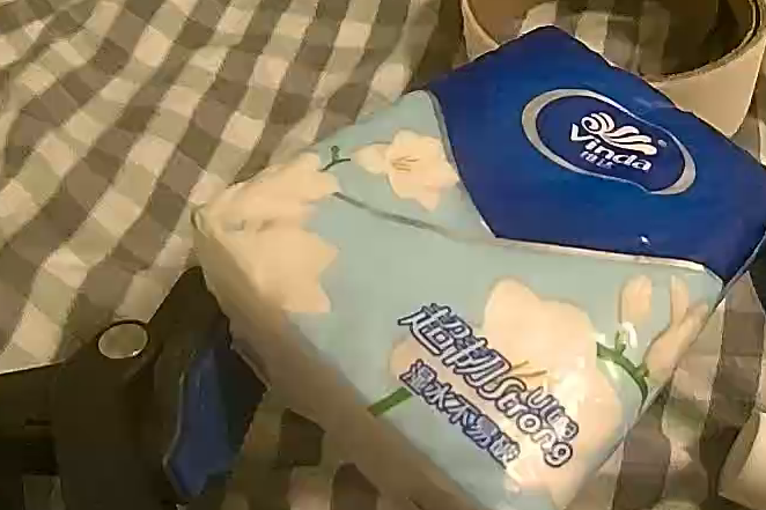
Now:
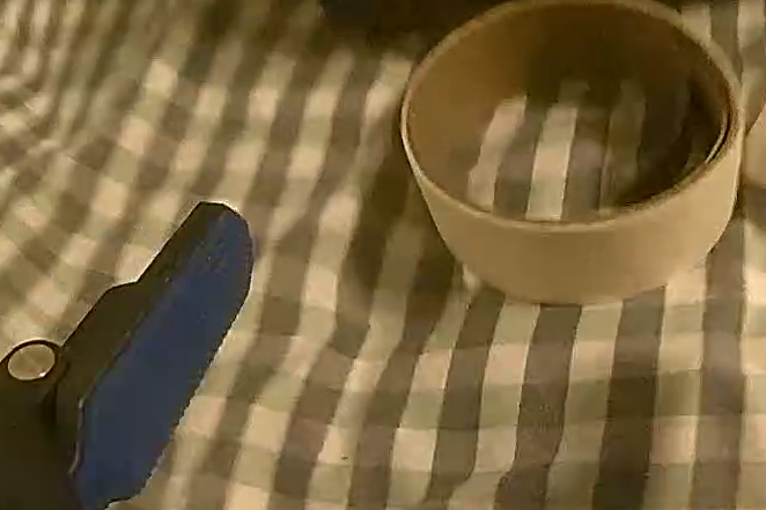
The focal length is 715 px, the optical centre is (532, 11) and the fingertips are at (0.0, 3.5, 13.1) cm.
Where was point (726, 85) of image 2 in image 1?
out of view
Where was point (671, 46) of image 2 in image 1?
out of view
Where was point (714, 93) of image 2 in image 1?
[740, 0]
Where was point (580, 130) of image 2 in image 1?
[612, 30]
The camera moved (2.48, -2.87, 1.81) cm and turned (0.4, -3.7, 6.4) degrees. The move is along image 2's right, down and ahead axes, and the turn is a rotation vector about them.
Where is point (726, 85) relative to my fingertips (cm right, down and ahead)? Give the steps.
Match in image 1: out of view, so can't triangulate
Depth by eye ≈ 16.2 cm
Right of the camera = (x − centre x) × depth / focal length = (726 − 532) × 16.2 / 715 = 4.4 cm
Down from the camera = (y − centre y) × depth / focal length = (85 − 11) × 16.2 / 715 = 1.7 cm
From the fingertips = (right, down, depth) − fingertips = (4.4, 1.7, 16.2) − (0.0, 3.5, 13.1) = (4.4, -1.8, 3.1) cm
Would closing now pinch that exact spot? no
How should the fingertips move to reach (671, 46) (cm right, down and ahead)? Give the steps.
Match in image 1: out of view, so can't triangulate
Depth by eye ≈ 18.8 cm
Right of the camera = (x − centre x) × depth / focal length = (671 − 532) × 18.8 / 715 = 3.7 cm
Down from the camera = (y − centre y) × depth / focal length = (46 − 11) × 18.8 / 715 = 0.9 cm
From the fingertips = (right, down, depth) − fingertips = (3.7, 0.9, 18.8) − (0.0, 3.5, 13.1) = (3.7, -2.6, 5.7) cm
Would closing now pinch that exact spot? no
